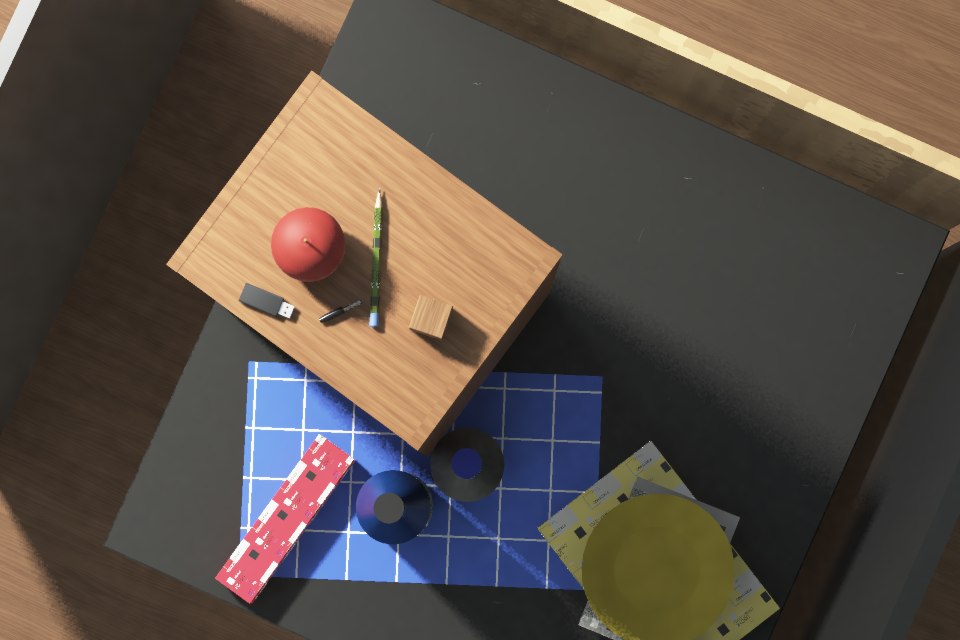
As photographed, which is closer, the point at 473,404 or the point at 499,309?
the point at 499,309

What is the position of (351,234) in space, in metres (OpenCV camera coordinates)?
(-0.119, -0.079, 2.331)

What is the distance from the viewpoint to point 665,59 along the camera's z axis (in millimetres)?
2647

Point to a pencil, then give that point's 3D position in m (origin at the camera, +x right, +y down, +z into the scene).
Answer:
[376,262], at (-0.095, -0.053, 2.321)

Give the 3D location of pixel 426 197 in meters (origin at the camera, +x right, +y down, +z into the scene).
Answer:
(-0.049, -0.113, 2.333)

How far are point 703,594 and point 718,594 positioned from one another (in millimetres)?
17

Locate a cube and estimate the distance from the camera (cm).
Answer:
[431, 317], 229.4 cm

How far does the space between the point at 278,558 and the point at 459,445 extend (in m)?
0.298

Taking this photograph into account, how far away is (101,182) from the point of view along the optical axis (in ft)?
11.205

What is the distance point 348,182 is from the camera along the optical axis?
2.334m

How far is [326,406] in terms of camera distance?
109.37 inches

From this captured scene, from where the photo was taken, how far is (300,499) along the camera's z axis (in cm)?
273.4

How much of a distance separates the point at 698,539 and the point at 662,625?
0.327ft

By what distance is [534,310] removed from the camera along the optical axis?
2710 mm

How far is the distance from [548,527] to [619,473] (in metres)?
0.097

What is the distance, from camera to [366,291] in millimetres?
2327

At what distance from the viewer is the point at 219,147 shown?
3531 mm

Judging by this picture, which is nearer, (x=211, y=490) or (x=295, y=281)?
(x=295, y=281)
